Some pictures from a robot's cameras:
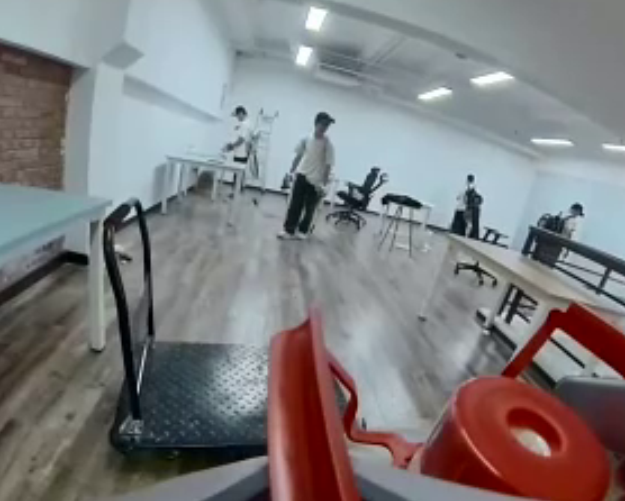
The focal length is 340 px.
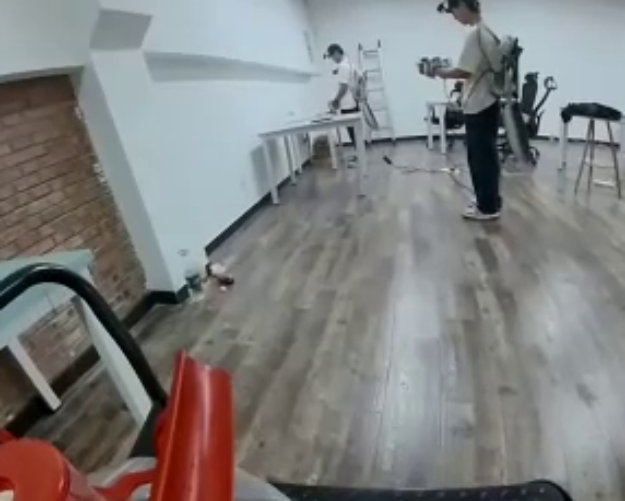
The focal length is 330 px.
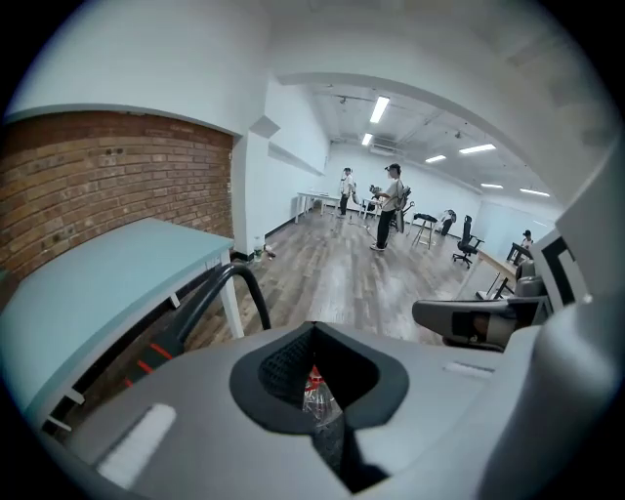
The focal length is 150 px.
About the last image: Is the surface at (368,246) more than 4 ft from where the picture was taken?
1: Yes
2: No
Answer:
1
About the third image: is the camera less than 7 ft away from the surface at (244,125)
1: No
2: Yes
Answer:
2
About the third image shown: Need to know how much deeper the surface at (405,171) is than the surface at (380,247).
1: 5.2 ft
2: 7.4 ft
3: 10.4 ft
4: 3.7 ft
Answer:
2
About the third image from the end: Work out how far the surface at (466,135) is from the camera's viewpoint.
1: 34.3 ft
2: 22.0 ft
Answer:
2
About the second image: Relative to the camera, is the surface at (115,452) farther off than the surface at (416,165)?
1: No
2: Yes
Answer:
1
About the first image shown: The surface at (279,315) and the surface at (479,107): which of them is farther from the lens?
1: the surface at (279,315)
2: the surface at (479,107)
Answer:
2
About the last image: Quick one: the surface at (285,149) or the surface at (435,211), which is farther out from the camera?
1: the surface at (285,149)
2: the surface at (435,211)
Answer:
2
